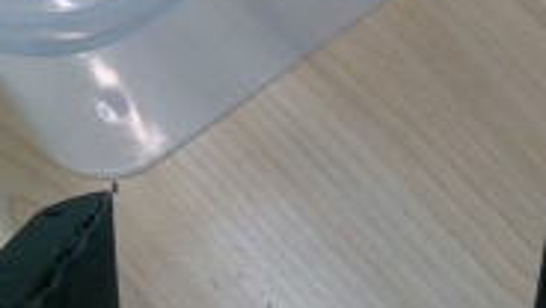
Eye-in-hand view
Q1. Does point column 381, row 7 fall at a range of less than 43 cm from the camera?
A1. yes

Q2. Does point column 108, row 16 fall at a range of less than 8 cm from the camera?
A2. no

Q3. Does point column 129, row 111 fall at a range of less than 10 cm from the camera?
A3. no

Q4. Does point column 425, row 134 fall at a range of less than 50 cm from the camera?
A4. yes

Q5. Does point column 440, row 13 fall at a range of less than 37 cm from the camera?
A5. yes

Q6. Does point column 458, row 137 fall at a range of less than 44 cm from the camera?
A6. yes

